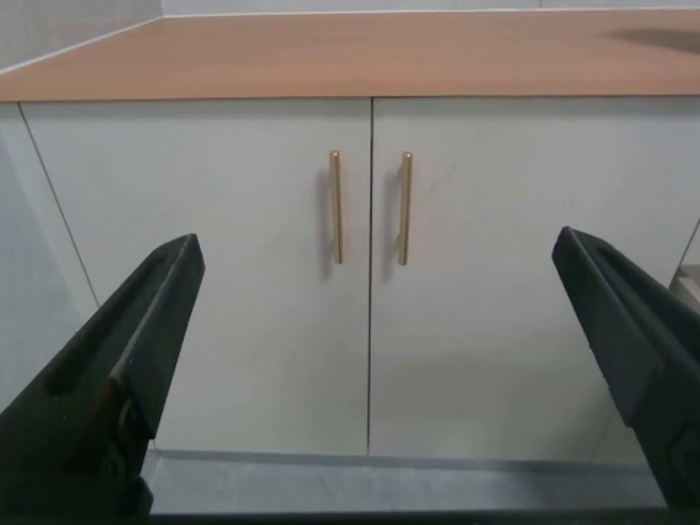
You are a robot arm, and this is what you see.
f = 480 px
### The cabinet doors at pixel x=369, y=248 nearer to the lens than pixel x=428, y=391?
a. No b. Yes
b. Yes

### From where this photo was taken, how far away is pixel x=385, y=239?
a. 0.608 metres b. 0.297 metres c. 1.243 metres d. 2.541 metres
a. 0.608 metres

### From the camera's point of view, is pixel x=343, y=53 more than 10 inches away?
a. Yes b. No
a. Yes

